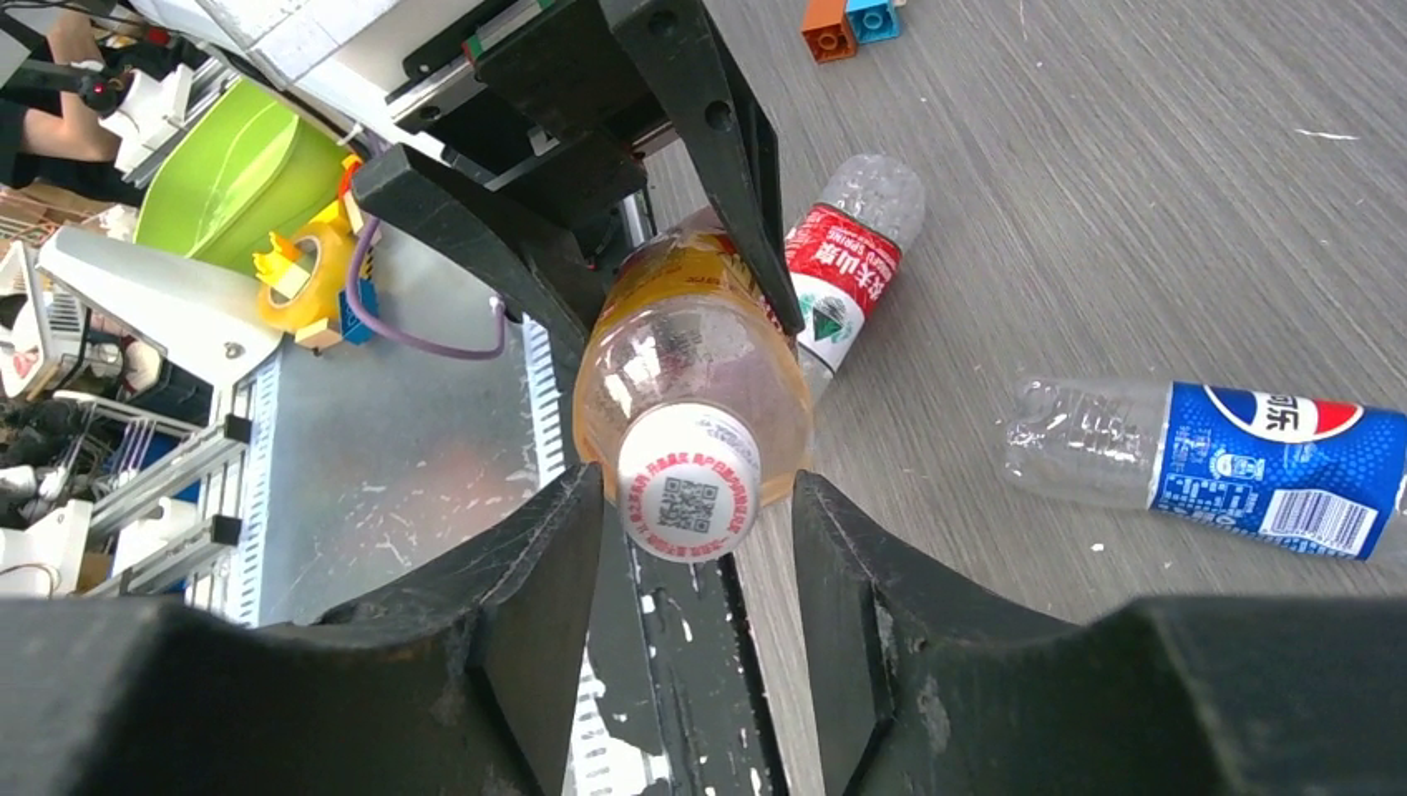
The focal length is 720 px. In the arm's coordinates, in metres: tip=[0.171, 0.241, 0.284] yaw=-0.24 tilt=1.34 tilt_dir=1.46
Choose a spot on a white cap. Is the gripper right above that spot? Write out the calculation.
White cap: pixel (691, 460)
Spot straight below the gripper: (692, 481)
Error right in the picture ≈ 0.005 m
Error up in the picture ≈ -0.001 m
Picture right, in the arm's axes = (cos(yaw), sin(yaw)) = (cos(-0.24), sin(-0.24)) = (0.971, -0.238)
Picture up, in the arm's axes = (-sin(yaw), cos(yaw)) = (0.238, 0.971)
Move = error right × picture right + error up × picture up = 0.005 × (0.971, -0.238) + (-0.001) × (0.238, 0.971) = (0.005, -0.002) m
Target = tip + move = (0.171, 0.241) + (0.005, -0.002) = (0.176, 0.239) m
Distance to move = √(0.005² + (-0.002)²) = 0.005 m
Lined up (within 0.02 m)? 0.005 < 0.02, so yes
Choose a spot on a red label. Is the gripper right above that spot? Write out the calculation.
Red label: pixel (842, 252)
Spot straight below the gripper: (692, 481)
Error right in the picture ≈ -0.021 m, ignoring height (the point only appears right of the landing spot because of the viewpoint)
Error up in the picture ≈ 0.202 m
Picture right, in the arm's axes = (cos(yaw), sin(yaw)) = (cos(-0.24), sin(-0.24)) = (0.971, -0.238)
Picture up, in the arm's axes = (-sin(yaw), cos(yaw)) = (0.238, 0.971)
Move = error right × picture right + error up × picture up = -0.021 × (0.971, -0.238) + 0.202 × (0.238, 0.971) = (0.028, 0.201) m
Target = tip + move = (0.171, 0.241) + (0.028, 0.201) = (0.199, 0.442) m
Distance to move = √(0.028² + 0.201²) = 0.203 m
Lined up (within 0.02 m)? 0.203 ≥ 0.02, so no
